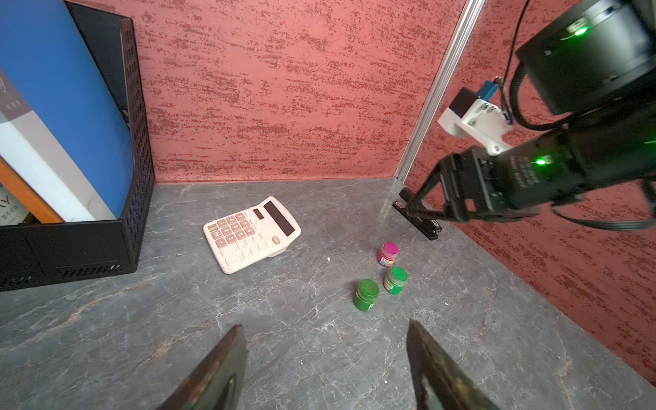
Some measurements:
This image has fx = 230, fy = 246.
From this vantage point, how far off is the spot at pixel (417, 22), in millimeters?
611
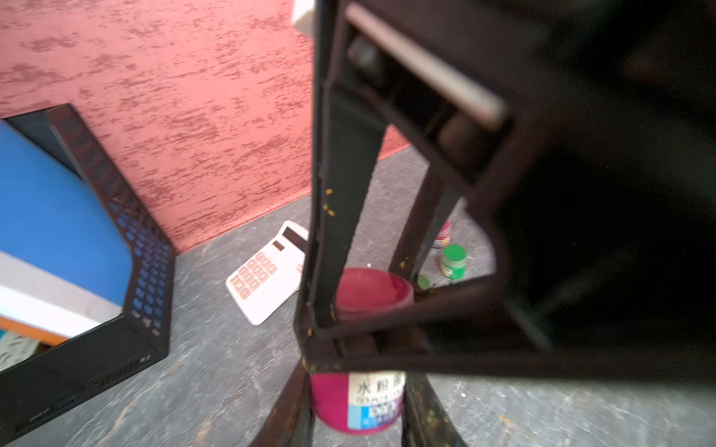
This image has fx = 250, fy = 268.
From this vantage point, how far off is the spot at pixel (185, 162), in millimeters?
485
